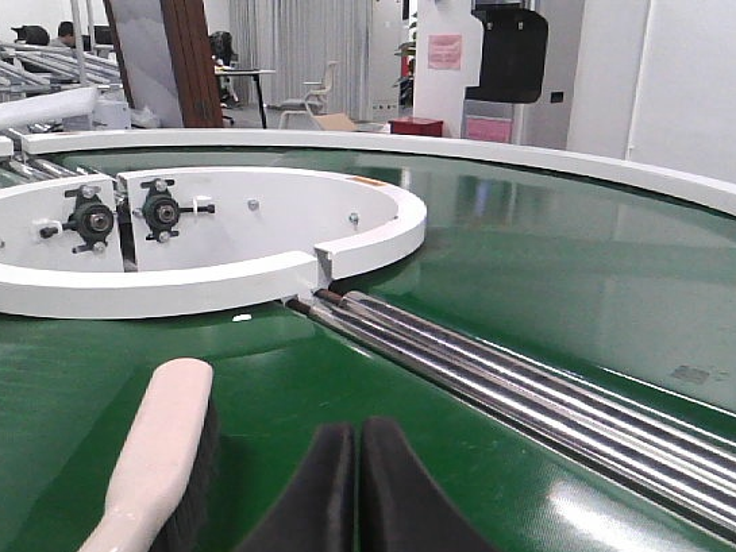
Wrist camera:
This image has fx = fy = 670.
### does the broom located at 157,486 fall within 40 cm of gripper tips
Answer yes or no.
Yes.

